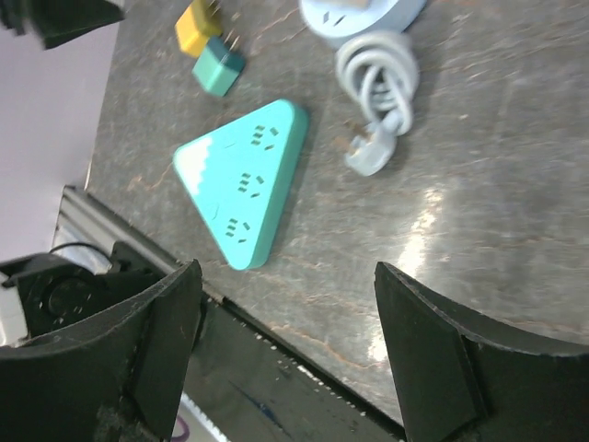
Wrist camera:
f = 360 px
For someone standing across from the camera and looking straight back at it, is the white adapter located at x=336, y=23 to the left or right of the plug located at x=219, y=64?
Left

For someone standing across from the camera and looking straight back at it, is the white adapter to the left or right of the plug?
Left

